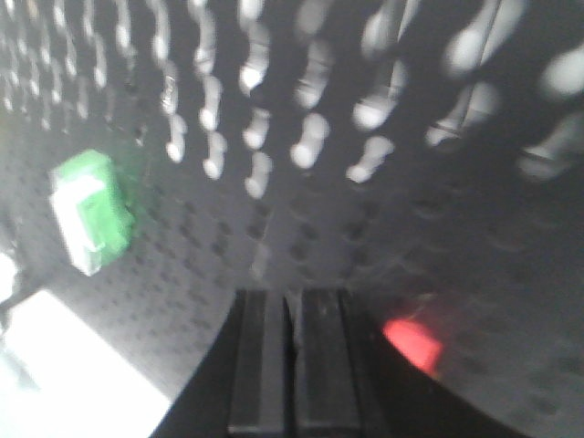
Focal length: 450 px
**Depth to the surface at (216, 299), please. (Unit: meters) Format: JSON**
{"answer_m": 0.197}

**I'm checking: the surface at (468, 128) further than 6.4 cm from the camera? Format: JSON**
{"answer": true}

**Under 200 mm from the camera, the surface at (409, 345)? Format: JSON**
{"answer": true}

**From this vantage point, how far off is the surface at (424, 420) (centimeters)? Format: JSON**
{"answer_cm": 6.4}

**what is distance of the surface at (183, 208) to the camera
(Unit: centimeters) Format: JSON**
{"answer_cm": 17.8}

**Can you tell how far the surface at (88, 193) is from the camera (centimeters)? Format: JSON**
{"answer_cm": 19.1}

